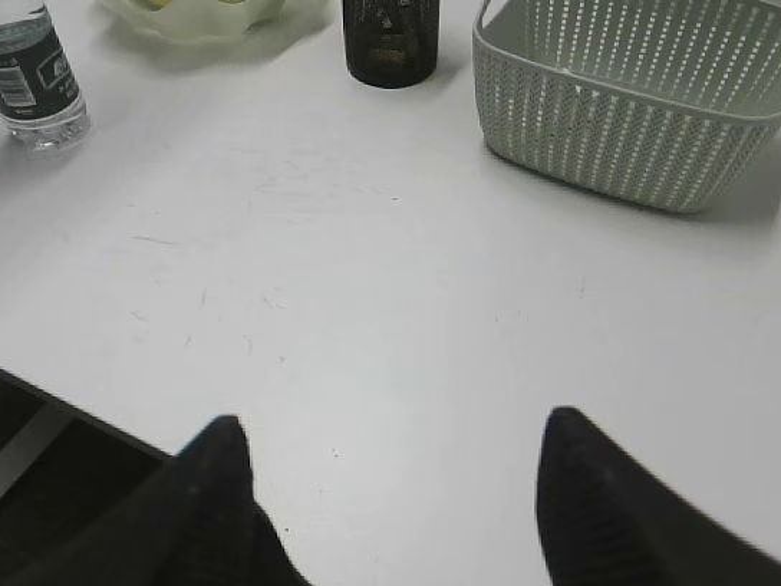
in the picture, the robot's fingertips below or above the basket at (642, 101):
below
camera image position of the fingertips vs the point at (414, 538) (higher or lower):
higher
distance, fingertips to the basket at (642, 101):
14.2 in
